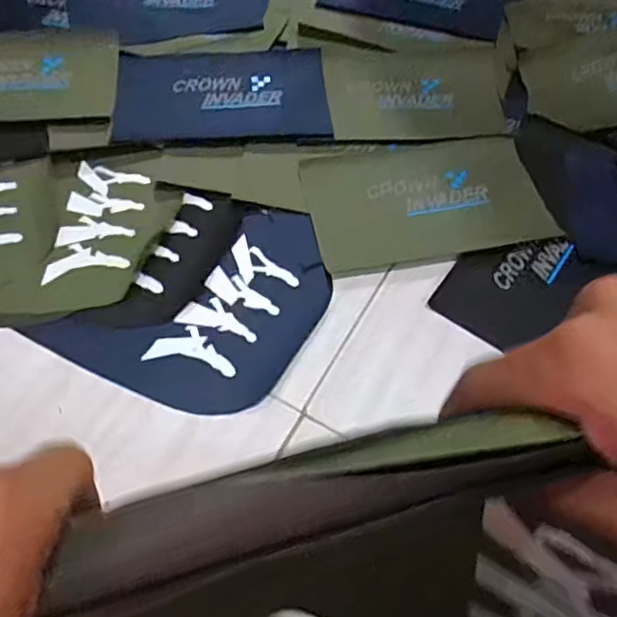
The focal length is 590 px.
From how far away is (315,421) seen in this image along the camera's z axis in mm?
632

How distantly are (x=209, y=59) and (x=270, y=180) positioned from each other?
0.271 meters

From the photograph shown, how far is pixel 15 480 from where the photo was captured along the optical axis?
0.470 ft

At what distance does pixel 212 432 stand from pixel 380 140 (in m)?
0.479

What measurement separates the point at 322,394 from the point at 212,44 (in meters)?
0.619

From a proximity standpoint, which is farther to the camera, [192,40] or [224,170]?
[192,40]

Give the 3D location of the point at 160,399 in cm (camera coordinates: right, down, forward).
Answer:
(-16.1, 9.9, 63.7)

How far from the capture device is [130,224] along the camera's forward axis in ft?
2.491

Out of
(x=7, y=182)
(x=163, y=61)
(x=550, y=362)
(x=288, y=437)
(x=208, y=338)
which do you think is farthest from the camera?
(x=163, y=61)

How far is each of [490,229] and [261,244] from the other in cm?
31.0

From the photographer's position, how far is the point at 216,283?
72.1 centimetres

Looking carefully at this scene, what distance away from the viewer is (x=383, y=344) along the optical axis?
26.95 inches

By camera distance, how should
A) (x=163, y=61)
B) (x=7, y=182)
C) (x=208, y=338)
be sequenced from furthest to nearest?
(x=163, y=61), (x=7, y=182), (x=208, y=338)

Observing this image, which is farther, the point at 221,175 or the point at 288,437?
the point at 221,175

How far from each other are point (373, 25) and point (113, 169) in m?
0.527

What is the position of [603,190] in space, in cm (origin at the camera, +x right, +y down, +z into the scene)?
(41.7, -16.7, 82.9)

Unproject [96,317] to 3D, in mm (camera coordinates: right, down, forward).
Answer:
(-249, 11, 688)

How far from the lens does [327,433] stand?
0.625m

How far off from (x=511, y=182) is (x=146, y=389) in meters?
0.546

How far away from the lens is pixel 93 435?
60.7 centimetres

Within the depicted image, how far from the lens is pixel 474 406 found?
205mm

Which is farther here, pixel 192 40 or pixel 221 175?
pixel 192 40

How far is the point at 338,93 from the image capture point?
35.09 inches
